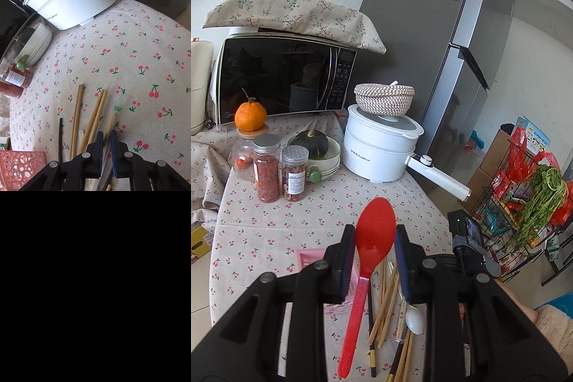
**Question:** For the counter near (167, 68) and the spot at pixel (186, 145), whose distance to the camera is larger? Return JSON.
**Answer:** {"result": "counter near (167, 68)"}

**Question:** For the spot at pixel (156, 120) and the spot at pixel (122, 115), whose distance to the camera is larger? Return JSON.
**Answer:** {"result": "spot at pixel (122, 115)"}

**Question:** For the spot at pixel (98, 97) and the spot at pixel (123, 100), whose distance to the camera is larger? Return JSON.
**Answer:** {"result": "spot at pixel (98, 97)"}

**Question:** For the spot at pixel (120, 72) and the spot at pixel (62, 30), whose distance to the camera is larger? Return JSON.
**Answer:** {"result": "spot at pixel (62, 30)"}

